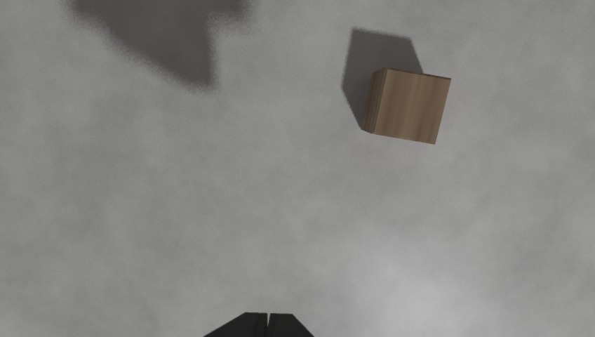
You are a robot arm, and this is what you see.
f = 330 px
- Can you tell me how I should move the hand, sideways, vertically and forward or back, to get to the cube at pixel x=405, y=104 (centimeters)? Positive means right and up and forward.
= (+6.0, +6.9, +8.0)
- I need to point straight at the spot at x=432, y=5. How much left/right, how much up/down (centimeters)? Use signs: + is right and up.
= (+8.2, +12.4)
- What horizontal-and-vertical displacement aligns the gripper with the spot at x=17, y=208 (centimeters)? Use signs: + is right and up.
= (-17.7, +0.2)
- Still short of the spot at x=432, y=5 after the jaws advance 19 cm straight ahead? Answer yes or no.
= no
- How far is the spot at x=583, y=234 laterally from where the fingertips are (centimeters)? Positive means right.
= +18.9
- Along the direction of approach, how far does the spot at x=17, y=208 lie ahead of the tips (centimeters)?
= 11.0
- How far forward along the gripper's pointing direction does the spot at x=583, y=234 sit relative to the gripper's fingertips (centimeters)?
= 11.5
